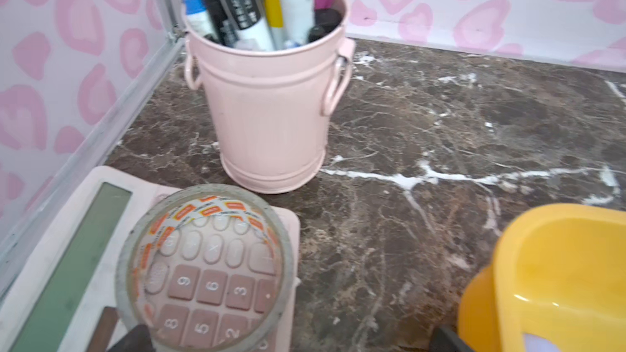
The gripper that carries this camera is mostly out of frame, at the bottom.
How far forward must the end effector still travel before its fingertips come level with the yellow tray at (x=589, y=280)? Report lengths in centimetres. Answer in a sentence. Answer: Only counting the approach direction, the yellow tray at (x=589, y=280) is forward of the fingertip plane by 5.8 cm.
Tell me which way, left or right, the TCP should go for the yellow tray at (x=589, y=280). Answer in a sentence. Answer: For alignment with the yellow tray at (x=589, y=280), the direction of travel is right.
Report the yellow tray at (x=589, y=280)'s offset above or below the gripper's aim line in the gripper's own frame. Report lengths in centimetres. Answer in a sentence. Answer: For the arm to point straight at the yellow tray at (x=589, y=280), its up/down shift in the end effector's frame is 3.5 cm down.
